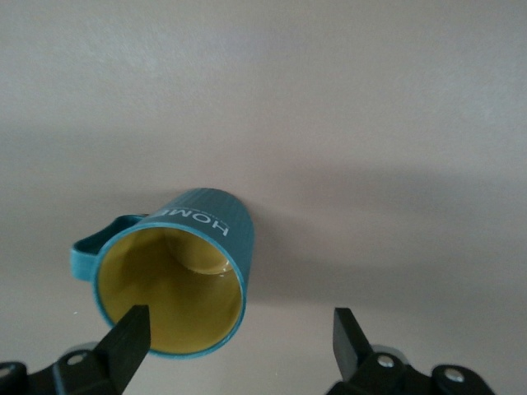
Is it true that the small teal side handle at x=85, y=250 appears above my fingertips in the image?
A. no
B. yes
B
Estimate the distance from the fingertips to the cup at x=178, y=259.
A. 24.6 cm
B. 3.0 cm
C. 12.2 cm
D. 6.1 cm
C
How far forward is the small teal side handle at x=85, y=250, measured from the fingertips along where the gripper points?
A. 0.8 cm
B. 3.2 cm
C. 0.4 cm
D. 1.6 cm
B
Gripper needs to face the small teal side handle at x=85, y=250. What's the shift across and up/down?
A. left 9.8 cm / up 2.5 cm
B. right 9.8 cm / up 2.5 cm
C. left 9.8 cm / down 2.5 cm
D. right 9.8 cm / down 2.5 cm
A
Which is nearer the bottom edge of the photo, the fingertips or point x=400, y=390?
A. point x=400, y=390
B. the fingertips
A
